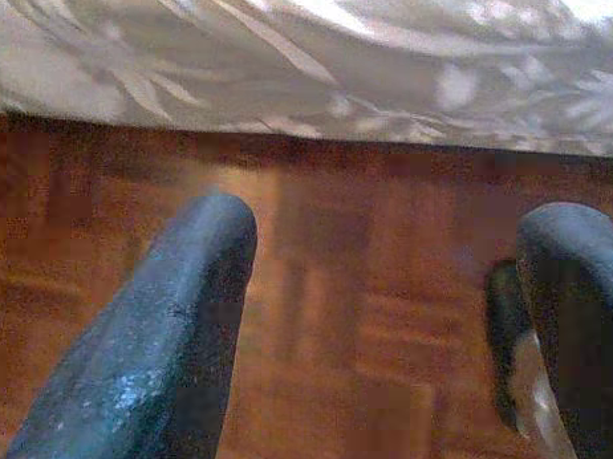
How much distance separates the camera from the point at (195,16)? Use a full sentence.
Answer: The point at (195,16) sits 316 millimetres from the camera.
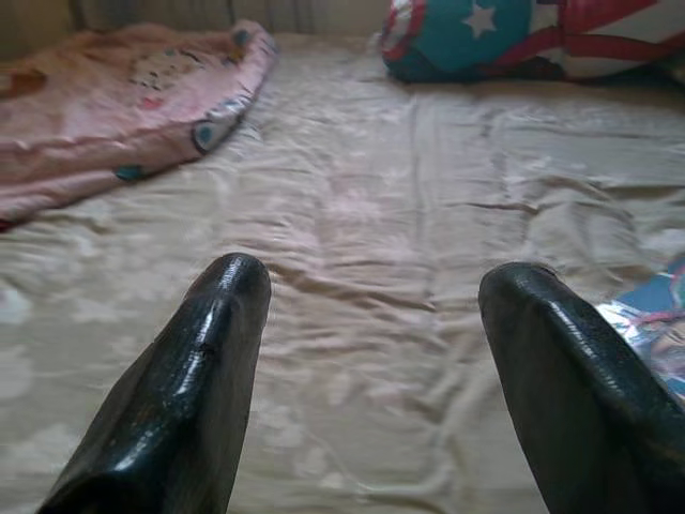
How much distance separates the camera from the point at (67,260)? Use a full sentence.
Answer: The point at (67,260) sits 464 millimetres from the camera.
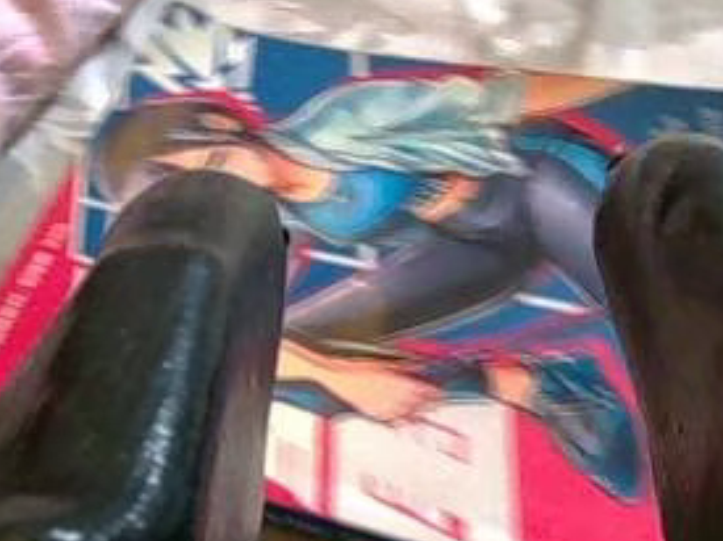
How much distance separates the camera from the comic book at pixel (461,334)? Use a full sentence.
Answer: The comic book at pixel (461,334) sits 233 millimetres from the camera.
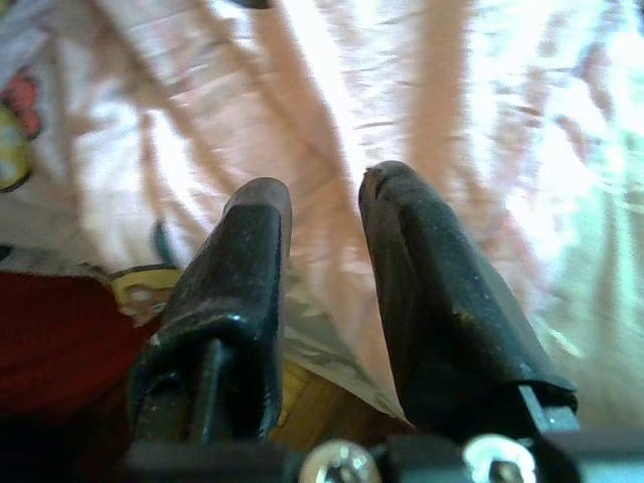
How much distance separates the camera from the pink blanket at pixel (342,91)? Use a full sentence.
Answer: The pink blanket at pixel (342,91) sits 201 millimetres from the camera.
